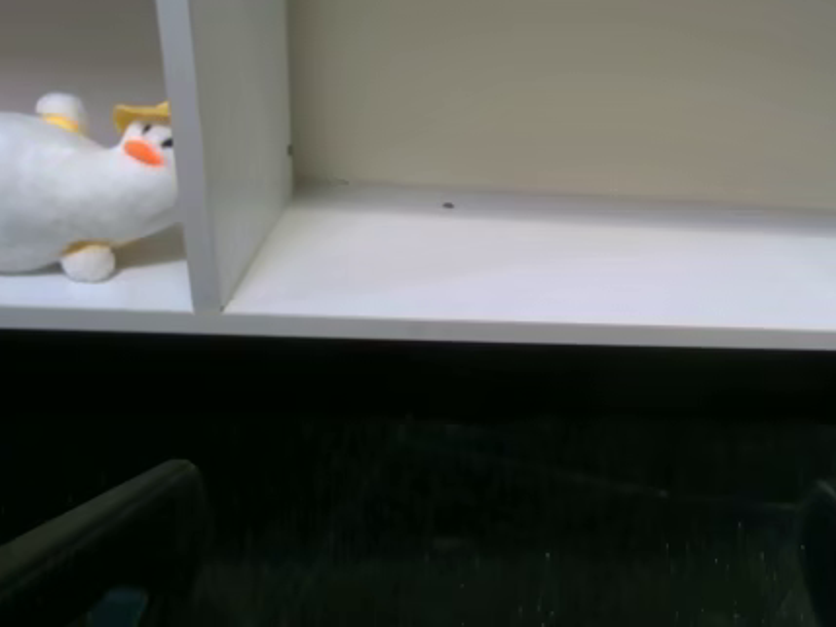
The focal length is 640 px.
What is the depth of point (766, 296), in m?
0.371
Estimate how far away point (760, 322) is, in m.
0.343
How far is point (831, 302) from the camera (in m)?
0.373
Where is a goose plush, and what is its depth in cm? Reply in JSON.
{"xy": [43, 197], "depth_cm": 28.8}
